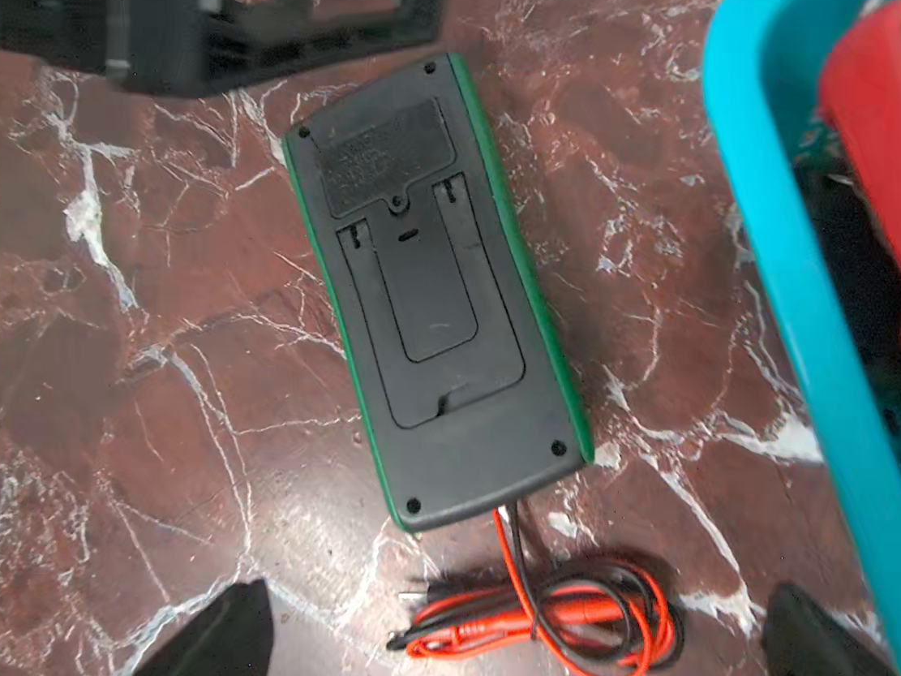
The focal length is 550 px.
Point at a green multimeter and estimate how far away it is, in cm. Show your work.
Position in the image: (469, 402)
Edge pixels: (361, 86), (501, 504)
Size in pixels = sqrt((501 - 361)^2 + (504 - 86)^2) = 441 px
True size: about 16.5 cm
Distance from the camera = focal length * true size / size in pixels = 550 * 16.5 / 441 = 20.6 cm
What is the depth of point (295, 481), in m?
0.25
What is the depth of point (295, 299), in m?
0.26
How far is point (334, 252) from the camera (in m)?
0.22
